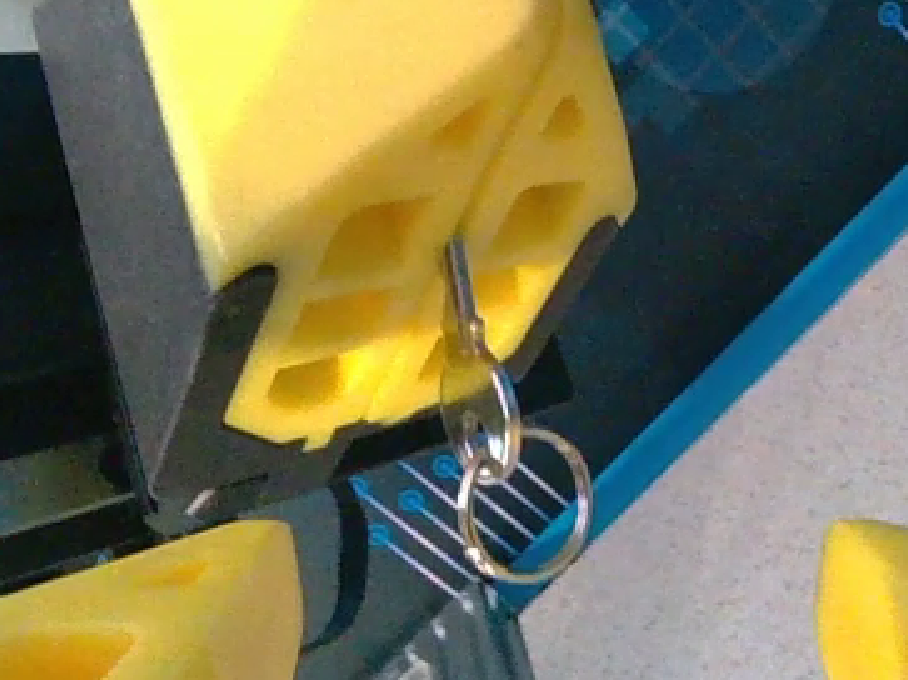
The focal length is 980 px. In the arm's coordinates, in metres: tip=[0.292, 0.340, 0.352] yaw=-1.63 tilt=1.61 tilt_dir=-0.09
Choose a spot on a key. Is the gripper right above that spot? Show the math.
Key: pixel (466, 298)
Going straight down, the gripper lands at: (556, 568)
Error right in the picture ≈ 0.006 m, after correcting for the viewing angle (in raw pixels, the point is left of the landing spot)
Error up in the picture ≈ 0.019 m
Picture right, in the arm's axes = (cos(yaw), sin(yaw)) = (cos(-1.63), sin(-1.63)) = (-0.059, -0.998)
Picture up, in the arm's axes = (-sin(yaw), cos(yaw)) = (0.998, -0.059)
Move = error right * picture right + error up * picture up = 0.006 * (-0.059, -0.998) + 0.019 * (0.998, -0.059) = (0.019, -0.007) m
Goal = tip + move = (0.292, 0.340) + (0.019, -0.007) = (0.311, 0.333) m
Length of the move = sqrt(0.019^2 + (-0.007)^2) = 0.02025 m
Lined up (within 0.02 m)? 0.02025 >= 0.02, so no
